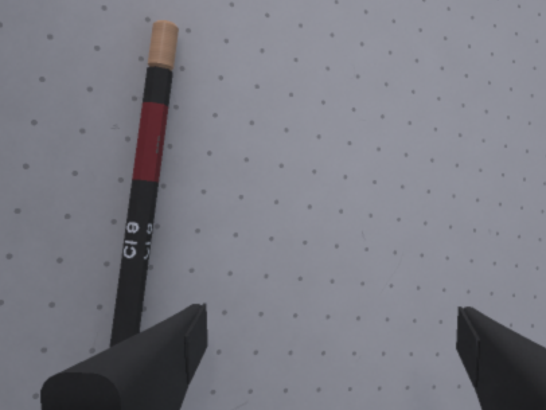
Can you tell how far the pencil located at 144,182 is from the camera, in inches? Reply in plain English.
Roughly 5.9 inches.
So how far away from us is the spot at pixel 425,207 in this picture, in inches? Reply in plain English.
7.5 inches or so.
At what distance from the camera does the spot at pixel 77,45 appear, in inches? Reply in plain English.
It's 5.9 inches away.
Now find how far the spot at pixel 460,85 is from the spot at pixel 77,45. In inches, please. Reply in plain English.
It's about 5.3 inches.
